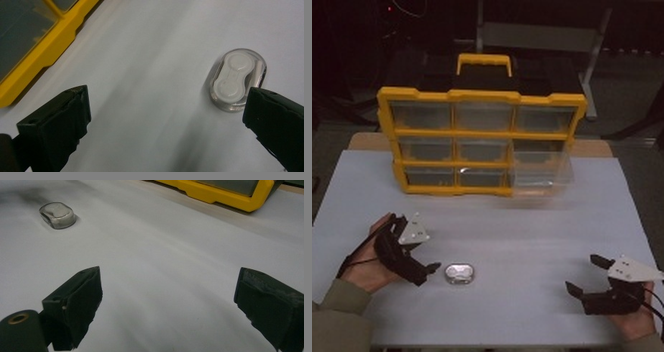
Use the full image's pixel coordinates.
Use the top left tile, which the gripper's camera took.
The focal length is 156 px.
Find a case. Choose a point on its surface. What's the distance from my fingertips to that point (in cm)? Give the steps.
Where the fingertips would meet: pixel (165, 96), depth ≈ 11.4 cm
Case: pixel (237, 79), depth ≈ 14.5 cm
Forward = object depth - fingertip depth = 14.5 - 11.4 = 3.1 cm
Right of the fingertips ≈ 7.0 cm
Down from the fingertips ≈ -1.4 cm
Total distance = √(forward² + right² + down²) = √(3.1² + 7.0² + (-1.4)²) = 7.8 cm
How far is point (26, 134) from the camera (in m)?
0.055
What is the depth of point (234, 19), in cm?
19.3
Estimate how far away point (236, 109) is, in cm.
14.1
